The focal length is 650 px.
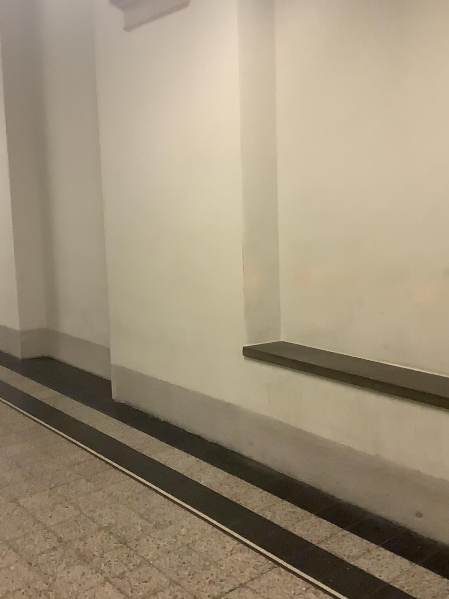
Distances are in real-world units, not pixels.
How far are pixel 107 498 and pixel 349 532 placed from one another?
4.19 feet

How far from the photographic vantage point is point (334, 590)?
265 centimetres

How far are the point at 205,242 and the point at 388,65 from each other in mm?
1557

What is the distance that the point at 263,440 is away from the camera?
12.9 feet

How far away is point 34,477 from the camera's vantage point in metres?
3.79

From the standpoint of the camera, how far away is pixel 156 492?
11.7 ft

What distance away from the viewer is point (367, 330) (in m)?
3.53

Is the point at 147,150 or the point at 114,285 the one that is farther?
the point at 114,285

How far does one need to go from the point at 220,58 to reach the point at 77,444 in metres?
2.60

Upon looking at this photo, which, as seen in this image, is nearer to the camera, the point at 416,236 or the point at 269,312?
the point at 416,236

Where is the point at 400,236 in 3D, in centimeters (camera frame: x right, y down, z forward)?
(90, -32, 328)

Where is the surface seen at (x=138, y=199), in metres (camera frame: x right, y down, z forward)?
(-0.62, -0.73, 4.66)

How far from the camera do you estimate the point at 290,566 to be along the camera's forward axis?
2838 mm

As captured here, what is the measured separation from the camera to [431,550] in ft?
9.62

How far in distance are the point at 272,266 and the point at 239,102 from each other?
1.02 m

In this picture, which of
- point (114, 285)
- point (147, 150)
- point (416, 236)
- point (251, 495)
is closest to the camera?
point (416, 236)

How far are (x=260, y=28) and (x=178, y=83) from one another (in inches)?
27.6

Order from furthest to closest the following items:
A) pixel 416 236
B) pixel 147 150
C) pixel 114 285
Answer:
pixel 114 285 → pixel 147 150 → pixel 416 236

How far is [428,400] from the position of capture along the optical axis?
117 inches

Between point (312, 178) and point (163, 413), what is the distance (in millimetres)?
2075

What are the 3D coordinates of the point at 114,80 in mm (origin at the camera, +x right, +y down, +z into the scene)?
(-826, -1634, 4749)

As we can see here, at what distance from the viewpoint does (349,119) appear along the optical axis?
3427 millimetres

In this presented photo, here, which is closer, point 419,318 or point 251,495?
point 419,318
